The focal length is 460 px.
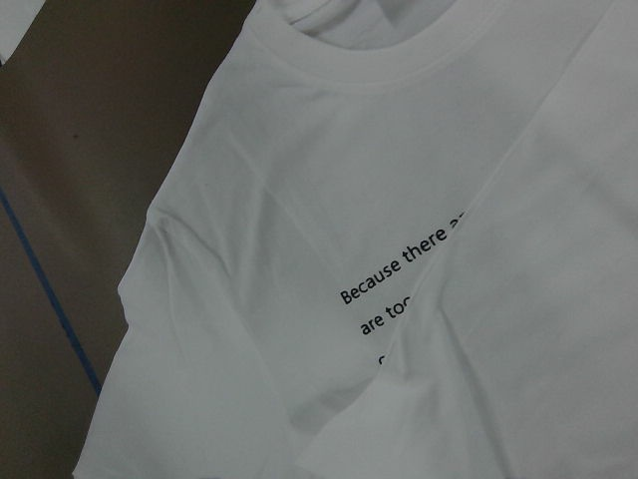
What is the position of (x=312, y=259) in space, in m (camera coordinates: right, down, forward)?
(-0.005, 0.015, 0.309)

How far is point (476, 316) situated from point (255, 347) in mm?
157

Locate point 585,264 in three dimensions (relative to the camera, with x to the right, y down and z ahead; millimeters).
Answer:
(137, 14, 238)

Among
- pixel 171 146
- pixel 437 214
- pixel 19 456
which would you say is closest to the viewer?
pixel 437 214

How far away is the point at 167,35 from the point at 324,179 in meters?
0.173

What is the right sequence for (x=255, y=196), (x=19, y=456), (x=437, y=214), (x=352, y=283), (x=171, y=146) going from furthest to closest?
1. (x=19, y=456)
2. (x=171, y=146)
3. (x=255, y=196)
4. (x=352, y=283)
5. (x=437, y=214)

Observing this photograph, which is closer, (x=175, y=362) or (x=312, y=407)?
(x=312, y=407)

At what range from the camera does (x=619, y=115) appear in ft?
0.746

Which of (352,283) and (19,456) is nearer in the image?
(352,283)

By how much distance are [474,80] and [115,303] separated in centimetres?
33.0

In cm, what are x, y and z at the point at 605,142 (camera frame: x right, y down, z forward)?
(14.3, -4.8, 23.1)

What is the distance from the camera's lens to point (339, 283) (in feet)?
0.990

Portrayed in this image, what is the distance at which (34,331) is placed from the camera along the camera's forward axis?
1.472ft

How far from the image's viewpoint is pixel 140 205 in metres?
0.376

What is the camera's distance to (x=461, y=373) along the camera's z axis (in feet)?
0.889

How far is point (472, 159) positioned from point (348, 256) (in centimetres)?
9.6

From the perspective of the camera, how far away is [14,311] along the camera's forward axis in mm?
460

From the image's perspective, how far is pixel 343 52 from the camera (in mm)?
289

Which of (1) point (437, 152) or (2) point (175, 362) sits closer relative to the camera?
(1) point (437, 152)

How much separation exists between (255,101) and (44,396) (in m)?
0.360

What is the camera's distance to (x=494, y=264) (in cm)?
25.8

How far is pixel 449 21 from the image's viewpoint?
26.1 cm

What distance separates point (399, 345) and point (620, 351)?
11.7cm
